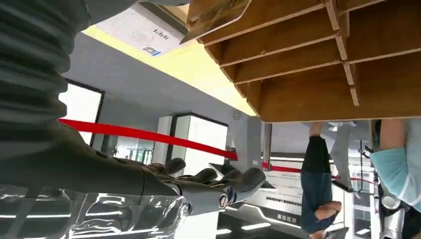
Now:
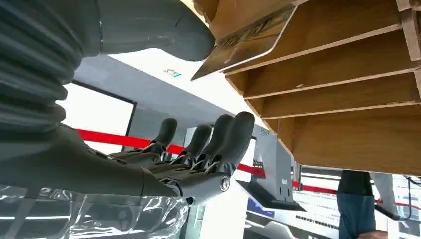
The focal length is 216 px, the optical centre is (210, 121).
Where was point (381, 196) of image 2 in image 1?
[339, 173]
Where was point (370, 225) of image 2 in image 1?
[327, 197]
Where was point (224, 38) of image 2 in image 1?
[203, 13]
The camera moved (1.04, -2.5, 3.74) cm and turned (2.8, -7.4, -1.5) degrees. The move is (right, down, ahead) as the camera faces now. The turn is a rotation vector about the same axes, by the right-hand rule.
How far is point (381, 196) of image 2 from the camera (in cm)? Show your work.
In image 1: (339, 173)
Lens distortion: small
Without the rotation = (339, 173) rotated by (-2.8, 7.4, 1.5) degrees = (381, 194)
Shift in y = 194 - 196 = -2 px, too small to triangulate
Depth by eye: about 258.2 cm
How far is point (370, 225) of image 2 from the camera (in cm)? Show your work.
In image 1: (327, 197)
Lens distortion: small
Without the rotation = (327, 197) rotated by (-2.8, 7.4, 1.5) degrees = (366, 220)
Shift in y = 220 - 225 = -5 px, too small to triangulate
Depth by eye: about 192.5 cm
